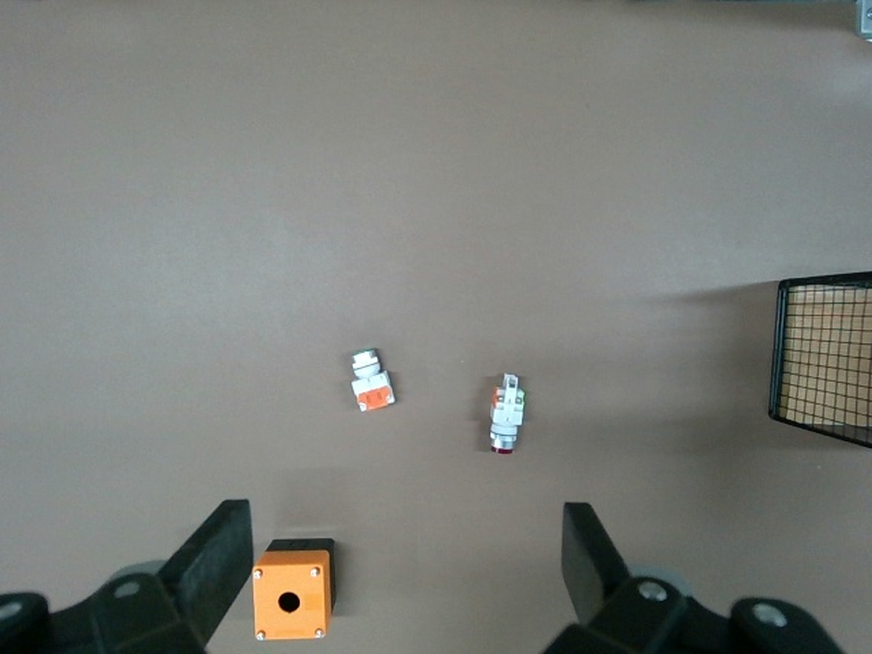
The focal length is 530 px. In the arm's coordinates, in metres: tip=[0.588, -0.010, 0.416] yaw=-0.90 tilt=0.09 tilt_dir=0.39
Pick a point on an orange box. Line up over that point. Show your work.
Orange box: pixel (292, 578)
Going straight down, the gripper lands at: (422, 389)
Gap right in the image: about -0.135 m
Gap up in the image: about -0.181 m
Image right, in the arm's axes = (cos(yaw), sin(yaw)) = (cos(-0.90), sin(-0.90)) = (0.622, -0.783)
Image up, in the arm's axes = (-sin(yaw), cos(yaw)) = (0.783, 0.622)
Move = gap right * image right + gap up * image up = -0.135 * (0.622, -0.783) + (-0.181) * (0.783, 0.622) = (-0.226, -0.007) m
Goal = tip + move = (0.588, -0.010) + (-0.226, -0.007) = (0.362, -0.017) m
Length of the move = sqrt((-0.226)^2 + (-0.007)^2) = 0.226 m
Lined up before the move (within 0.02 m)? 0.226 >= 0.02, so no
